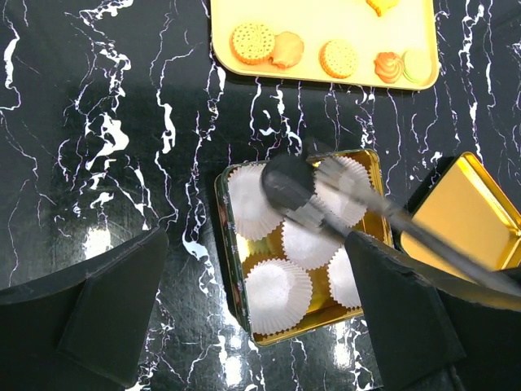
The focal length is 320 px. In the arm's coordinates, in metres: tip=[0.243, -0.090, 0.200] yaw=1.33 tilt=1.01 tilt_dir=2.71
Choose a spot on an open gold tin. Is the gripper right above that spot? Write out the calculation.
Open gold tin: at (227, 236)
Spot straight below the gripper: (205, 235)
Offset right in the image ≈ 0.017 m
Offset up in the image ≈ 0.000 m
Image right, in the arm's axes = (cos(yaw), sin(yaw)) = (cos(1.33), sin(1.33)) = (0.238, 0.971)
Image up, in the arm's axes = (-sin(yaw), cos(yaw)) = (-0.971, 0.238)
Move = offset right × image right + offset up × image up = 0.017 × (0.238, 0.971) + 0.000 × (-0.971, 0.238) = (0.004, 0.017) m
New position = tip + move = (0.243, -0.090) + (0.004, 0.017) = (0.247, -0.073) m
Distance to move = √(0.004² + 0.017²) = 0.017 m
Lined up (within 0.02 m)? 0.017 < 0.02, so yes
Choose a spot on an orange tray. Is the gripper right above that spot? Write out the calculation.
Orange tray: at (326, 19)
Spot straight below the gripper: (205, 235)
Offset right in the image ≈ 0.138 m
Offset up in the image ≈ 0.267 m
Image right, in the arm's axes = (cos(yaw), sin(yaw)) = (cos(1.33), sin(1.33)) = (0.238, 0.971)
Image up, in the arm's axes = (-sin(yaw), cos(yaw)) = (-0.971, 0.238)
Move = offset right × image right + offset up × image up = 0.138 × (0.238, 0.971) + 0.267 × (-0.971, 0.238) = (-0.226, 0.198) m
New position = tip + move = (0.243, -0.090) + (-0.226, 0.198) = (0.017, 0.108) m
Distance to move = √((-0.226)² + 0.198²) = 0.300 m
Lined up (within 0.02 m)? 0.300 ≥ 0.02, so no
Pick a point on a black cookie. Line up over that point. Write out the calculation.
Black cookie: at (286, 183)
Spot straight below the gripper: (205, 235)
Offset right in the image ≈ 0.058 m
Offset up in the image ≈ 0.046 m
Image right, in the arm's axes = (cos(yaw), sin(yaw)) = (cos(1.33), sin(1.33)) = (0.238, 0.971)
Image up, in the arm's axes = (-sin(yaw), cos(yaw)) = (-0.971, 0.238)
Move = offset right × image right + offset up × image up = 0.058 × (0.238, 0.971) + 0.046 × (-0.971, 0.238) = (-0.031, 0.067) m
New position = tip + move = (0.243, -0.090) + (-0.031, 0.067) = (0.212, -0.023) m
Distance to move = √((-0.031)² + 0.067²) = 0.074 m
Already lined up (within 0.02 m)? 0.074 ≥ 0.02, so no
